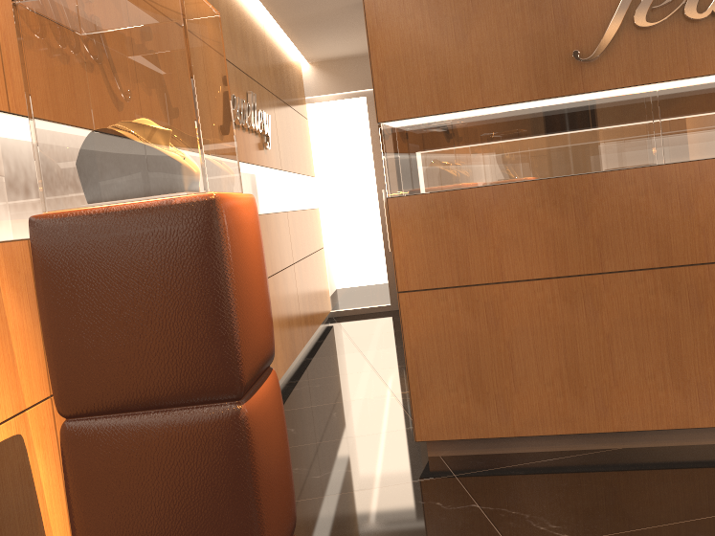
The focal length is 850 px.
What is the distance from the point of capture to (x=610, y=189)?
14.0ft

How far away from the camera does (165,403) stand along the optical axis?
6.53 feet

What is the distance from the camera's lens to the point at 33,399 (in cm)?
265

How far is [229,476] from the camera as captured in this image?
198cm

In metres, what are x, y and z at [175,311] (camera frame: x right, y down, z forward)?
(-0.42, 0.10, 1.96)

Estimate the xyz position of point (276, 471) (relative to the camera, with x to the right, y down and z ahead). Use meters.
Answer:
(-0.20, 0.51, 2.14)

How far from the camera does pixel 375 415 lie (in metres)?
5.76

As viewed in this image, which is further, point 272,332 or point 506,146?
point 506,146

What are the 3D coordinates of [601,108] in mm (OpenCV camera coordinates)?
(1230, -803, 4253)

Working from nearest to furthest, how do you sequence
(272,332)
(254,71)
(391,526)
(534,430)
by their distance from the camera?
(272,332)
(391,526)
(534,430)
(254,71)

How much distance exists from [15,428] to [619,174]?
3.06 meters

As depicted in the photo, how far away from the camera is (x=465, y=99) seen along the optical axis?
4.41m

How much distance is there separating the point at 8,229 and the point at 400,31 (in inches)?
99.2

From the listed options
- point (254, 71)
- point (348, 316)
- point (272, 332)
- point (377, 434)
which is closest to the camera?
point (272, 332)

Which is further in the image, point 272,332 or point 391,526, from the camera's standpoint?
point 391,526

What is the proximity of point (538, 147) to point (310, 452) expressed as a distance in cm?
223

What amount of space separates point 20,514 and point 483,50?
309 cm

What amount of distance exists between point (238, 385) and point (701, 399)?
3079 millimetres

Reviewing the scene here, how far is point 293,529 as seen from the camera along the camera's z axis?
2.34m

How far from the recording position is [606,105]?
425cm

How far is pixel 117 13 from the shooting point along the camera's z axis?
6.39 ft

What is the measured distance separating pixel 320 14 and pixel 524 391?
504 centimetres

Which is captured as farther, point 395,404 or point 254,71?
point 254,71
